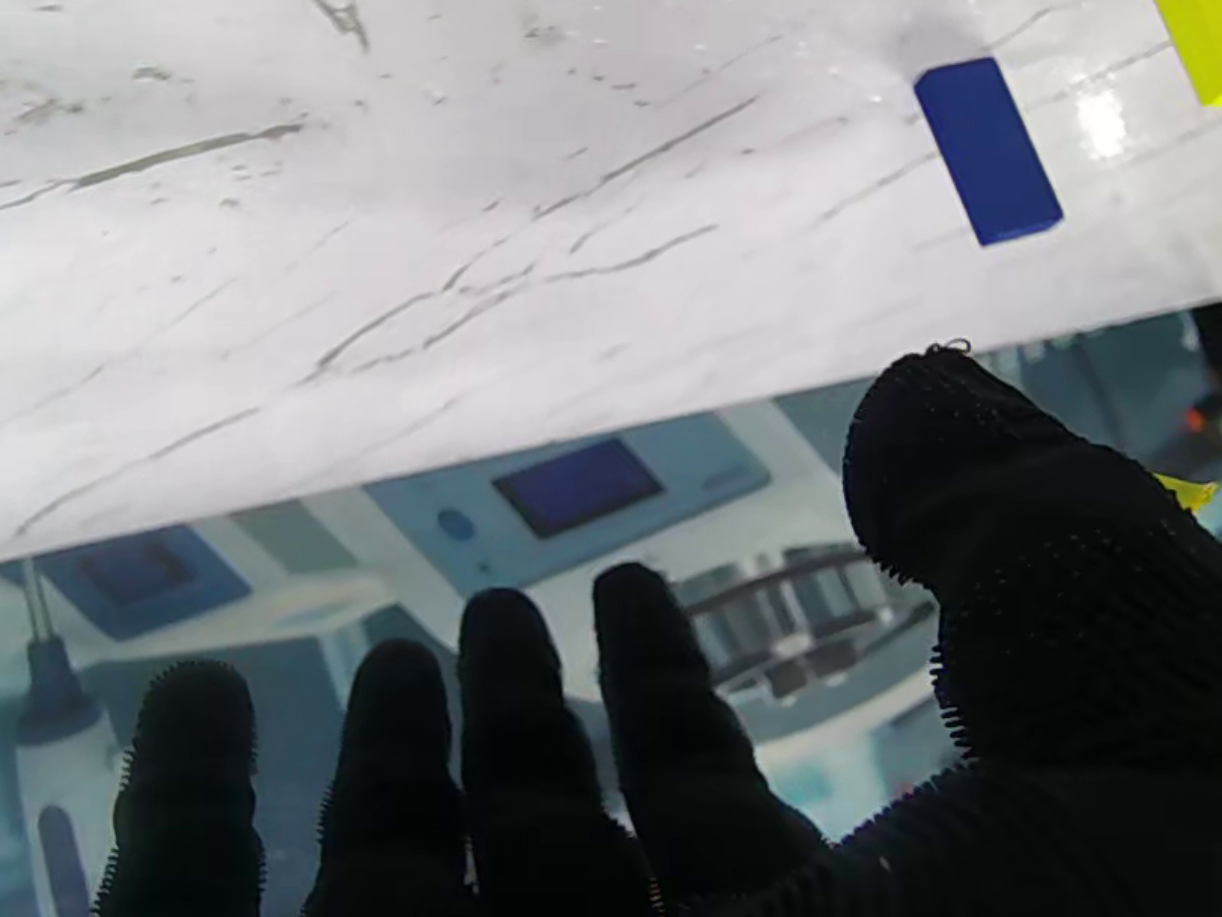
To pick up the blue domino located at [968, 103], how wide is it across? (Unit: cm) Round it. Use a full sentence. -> The real-world width of the blue domino located at [968, 103] is close to 2 centimeters.
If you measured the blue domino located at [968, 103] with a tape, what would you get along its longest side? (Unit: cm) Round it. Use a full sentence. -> From one end to the other, the blue domino located at [968, 103] is roughly 4 centimeters.
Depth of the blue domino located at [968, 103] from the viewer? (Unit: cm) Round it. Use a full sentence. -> Seen from the camera, the blue domino located at [968, 103] lies at a depth of 19 centimeters.
